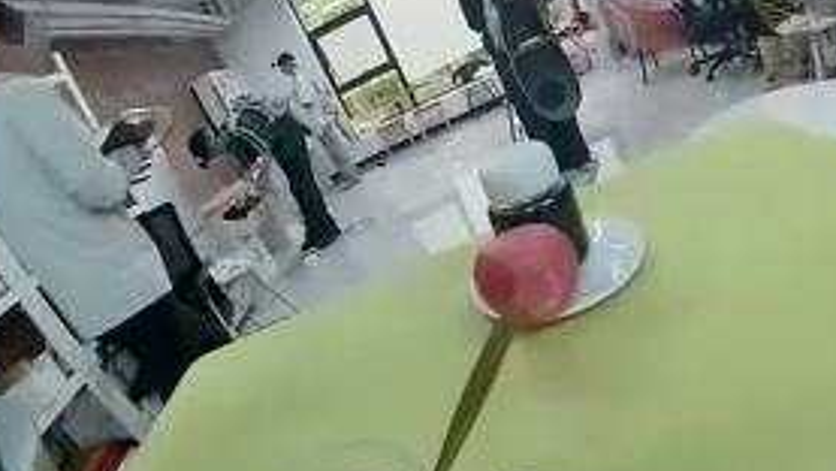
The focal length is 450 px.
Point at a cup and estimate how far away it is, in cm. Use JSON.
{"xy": [523, 182], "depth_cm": 34.9}
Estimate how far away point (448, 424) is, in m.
0.29
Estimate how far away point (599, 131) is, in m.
2.95
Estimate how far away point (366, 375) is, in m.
0.38
